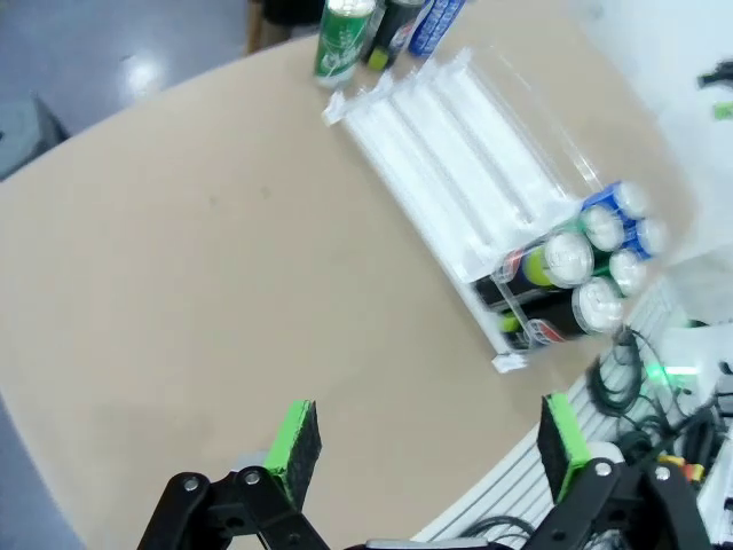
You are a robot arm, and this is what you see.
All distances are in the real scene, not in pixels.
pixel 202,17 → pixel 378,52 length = 60.2 in
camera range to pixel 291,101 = 18.7 in
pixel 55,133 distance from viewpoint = 33.5 in
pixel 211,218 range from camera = 16.4 in
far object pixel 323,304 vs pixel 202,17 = pixel 202,17
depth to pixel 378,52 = 18.7 in
